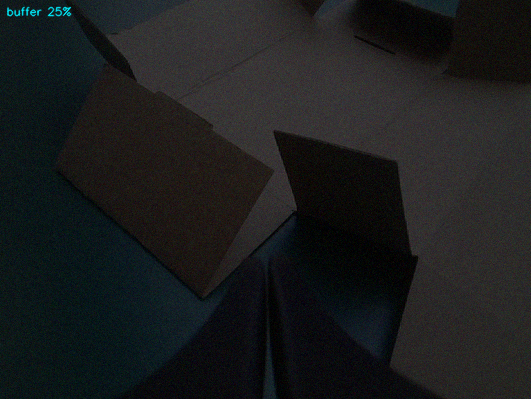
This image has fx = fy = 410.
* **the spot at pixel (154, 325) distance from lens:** 271 mm
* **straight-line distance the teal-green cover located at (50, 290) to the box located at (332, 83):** 344 mm
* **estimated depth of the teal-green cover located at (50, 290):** 284 mm
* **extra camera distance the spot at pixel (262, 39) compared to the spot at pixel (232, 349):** 448 mm
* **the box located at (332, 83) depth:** 466 mm
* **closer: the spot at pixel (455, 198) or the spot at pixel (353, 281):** The spot at pixel (353, 281)
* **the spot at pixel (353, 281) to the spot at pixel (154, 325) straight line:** 142 mm
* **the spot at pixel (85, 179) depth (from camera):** 339 mm
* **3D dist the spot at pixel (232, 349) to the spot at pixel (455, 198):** 331 mm
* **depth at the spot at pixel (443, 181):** 369 mm
